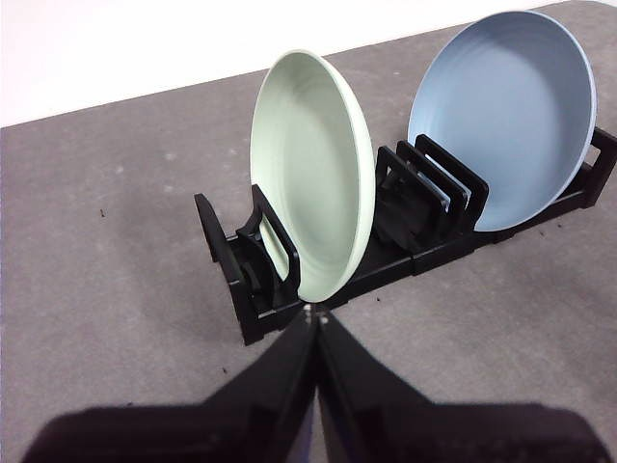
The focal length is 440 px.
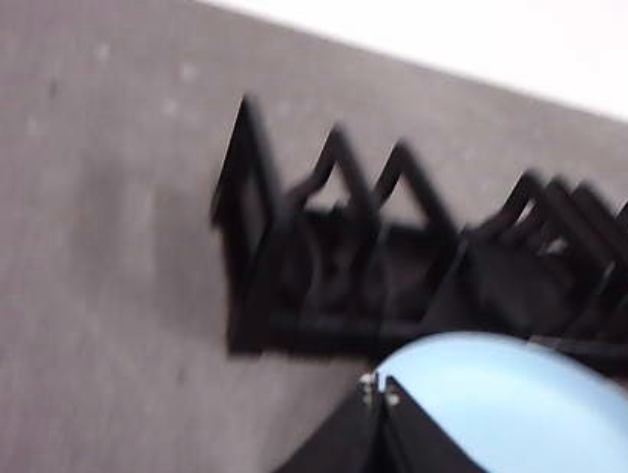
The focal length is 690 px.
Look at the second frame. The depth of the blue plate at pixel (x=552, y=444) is 35.0 cm.
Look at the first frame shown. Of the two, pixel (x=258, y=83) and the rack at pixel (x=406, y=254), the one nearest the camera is the rack at pixel (x=406, y=254).
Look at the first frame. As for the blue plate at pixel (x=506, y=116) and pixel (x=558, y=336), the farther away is the blue plate at pixel (x=506, y=116).
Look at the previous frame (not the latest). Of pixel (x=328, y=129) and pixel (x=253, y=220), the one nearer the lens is pixel (x=328, y=129).
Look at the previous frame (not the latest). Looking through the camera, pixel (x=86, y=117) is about 65.8 cm away.
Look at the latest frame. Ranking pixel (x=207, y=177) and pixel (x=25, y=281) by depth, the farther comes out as pixel (x=207, y=177).
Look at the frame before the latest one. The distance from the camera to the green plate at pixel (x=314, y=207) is 37.8 cm.
